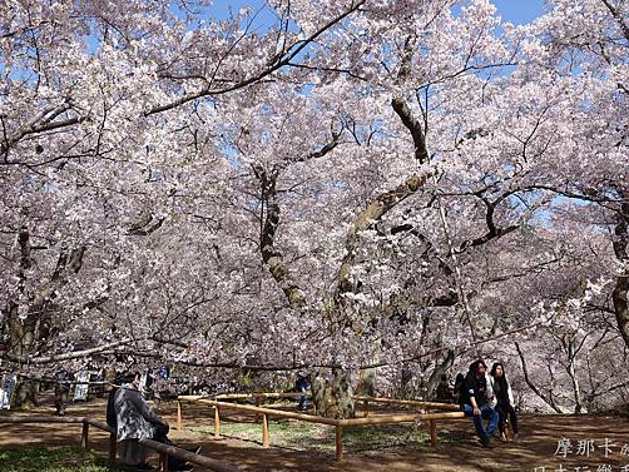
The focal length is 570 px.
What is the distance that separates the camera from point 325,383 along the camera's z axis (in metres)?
12.6

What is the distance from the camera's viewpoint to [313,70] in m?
6.90

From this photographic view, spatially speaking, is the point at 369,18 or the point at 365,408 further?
the point at 365,408

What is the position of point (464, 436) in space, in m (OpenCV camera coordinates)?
(3.06, 4.09, 11.86)

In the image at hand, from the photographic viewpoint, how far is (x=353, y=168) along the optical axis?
17259 millimetres

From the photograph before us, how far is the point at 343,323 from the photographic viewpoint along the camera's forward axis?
11.5m

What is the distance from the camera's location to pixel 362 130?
18.1m

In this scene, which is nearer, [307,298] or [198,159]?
[198,159]

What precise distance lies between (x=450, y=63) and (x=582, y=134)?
13.3 feet

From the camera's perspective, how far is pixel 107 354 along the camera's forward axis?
5765 mm

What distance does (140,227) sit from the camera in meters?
13.2

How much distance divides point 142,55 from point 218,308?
8.77 metres

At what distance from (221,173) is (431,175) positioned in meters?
5.07

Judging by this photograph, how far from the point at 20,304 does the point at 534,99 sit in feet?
42.2

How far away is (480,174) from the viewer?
12791 millimetres

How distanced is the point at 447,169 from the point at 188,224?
10.3m

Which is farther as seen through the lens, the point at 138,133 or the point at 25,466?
the point at 25,466

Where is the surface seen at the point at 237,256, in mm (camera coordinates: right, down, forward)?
(-2721, 703, 20272)

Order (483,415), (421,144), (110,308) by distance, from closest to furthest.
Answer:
(483,415) < (421,144) < (110,308)

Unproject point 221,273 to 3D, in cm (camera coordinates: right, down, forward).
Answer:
(-272, 109, 1677)

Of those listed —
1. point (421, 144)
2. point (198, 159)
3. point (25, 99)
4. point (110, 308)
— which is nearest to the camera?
point (25, 99)

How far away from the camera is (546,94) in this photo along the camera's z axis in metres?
13.4

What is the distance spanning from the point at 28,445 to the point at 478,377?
8886 mm
